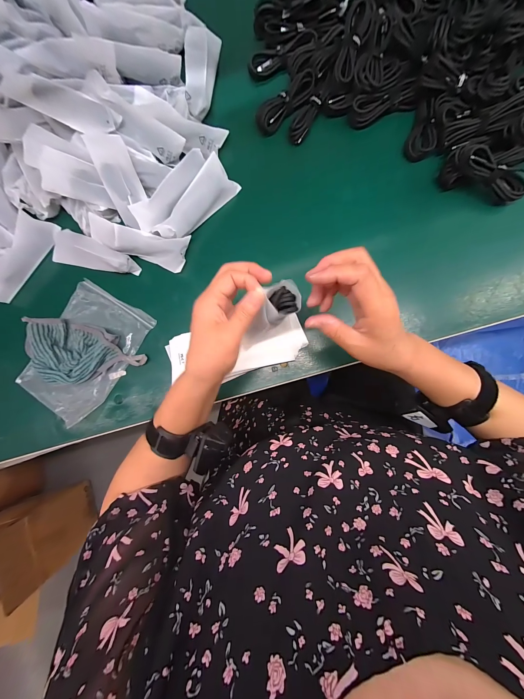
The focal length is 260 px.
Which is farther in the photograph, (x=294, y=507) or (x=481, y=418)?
(x=481, y=418)

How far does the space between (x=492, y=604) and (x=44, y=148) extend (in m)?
0.666

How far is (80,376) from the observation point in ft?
1.323

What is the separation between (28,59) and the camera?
1.260 ft

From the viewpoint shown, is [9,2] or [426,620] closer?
[426,620]

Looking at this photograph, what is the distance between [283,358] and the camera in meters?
0.376

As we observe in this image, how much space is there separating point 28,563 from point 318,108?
145.1 centimetres

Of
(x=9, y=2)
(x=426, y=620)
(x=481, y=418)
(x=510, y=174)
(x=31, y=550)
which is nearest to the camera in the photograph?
(x=426, y=620)

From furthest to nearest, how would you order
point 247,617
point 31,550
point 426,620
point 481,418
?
point 31,550
point 481,418
point 247,617
point 426,620

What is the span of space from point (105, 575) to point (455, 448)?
33.5 cm

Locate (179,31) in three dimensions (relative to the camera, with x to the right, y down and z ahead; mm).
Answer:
(-135, -517, 415)

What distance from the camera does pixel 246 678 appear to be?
13.2 cm

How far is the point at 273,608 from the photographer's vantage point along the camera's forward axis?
0.151 meters

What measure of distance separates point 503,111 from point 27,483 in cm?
176.3

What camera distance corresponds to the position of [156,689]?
133 millimetres

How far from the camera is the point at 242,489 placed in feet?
0.778

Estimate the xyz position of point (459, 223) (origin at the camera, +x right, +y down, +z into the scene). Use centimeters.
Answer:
(30.6, -19.6, 39.6)

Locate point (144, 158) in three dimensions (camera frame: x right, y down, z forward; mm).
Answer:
(-187, -305, 406)

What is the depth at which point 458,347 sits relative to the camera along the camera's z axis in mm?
1057

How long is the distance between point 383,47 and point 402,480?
0.573 metres

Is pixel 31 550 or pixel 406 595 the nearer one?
pixel 406 595

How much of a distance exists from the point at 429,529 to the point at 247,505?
5.37 inches

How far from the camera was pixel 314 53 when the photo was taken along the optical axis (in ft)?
1.271
